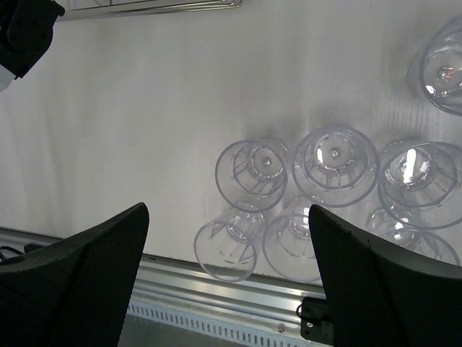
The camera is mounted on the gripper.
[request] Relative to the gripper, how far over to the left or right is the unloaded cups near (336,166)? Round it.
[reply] Right: 14 cm
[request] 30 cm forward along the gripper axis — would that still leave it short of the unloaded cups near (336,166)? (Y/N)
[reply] N
